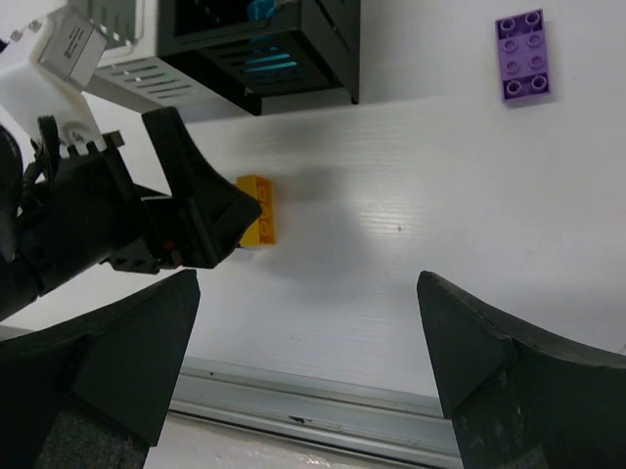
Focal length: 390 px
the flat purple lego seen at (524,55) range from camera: 27.7 centimeters
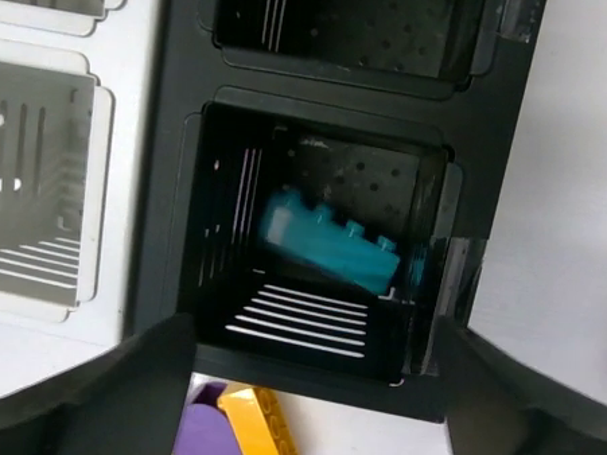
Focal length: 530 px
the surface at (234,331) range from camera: 18.5 centimeters
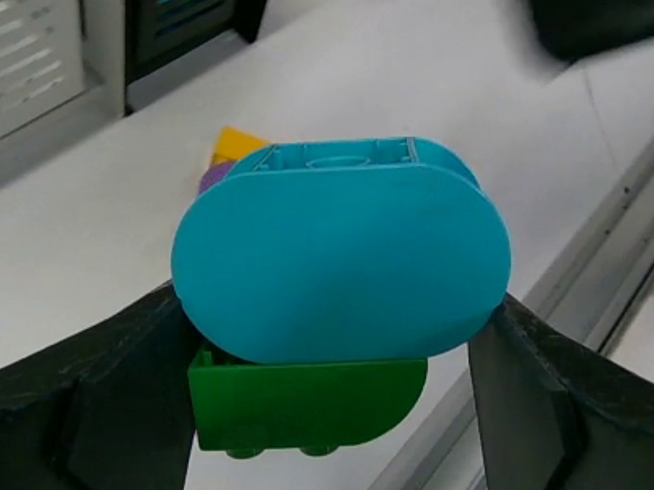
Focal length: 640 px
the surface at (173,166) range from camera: 37.6 centimeters
